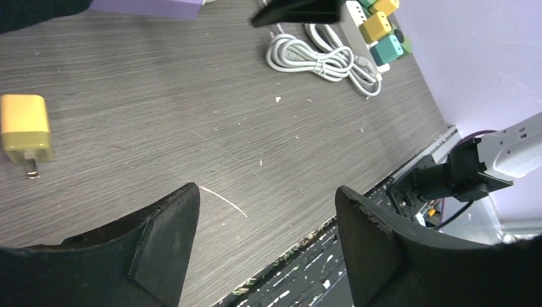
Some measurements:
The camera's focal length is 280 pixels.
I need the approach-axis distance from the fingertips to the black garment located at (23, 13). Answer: roughly 17.3 cm
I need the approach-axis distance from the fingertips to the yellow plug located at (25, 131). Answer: roughly 6.1 cm
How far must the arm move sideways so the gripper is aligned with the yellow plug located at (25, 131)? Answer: 17.9 cm left
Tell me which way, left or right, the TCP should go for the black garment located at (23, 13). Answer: left
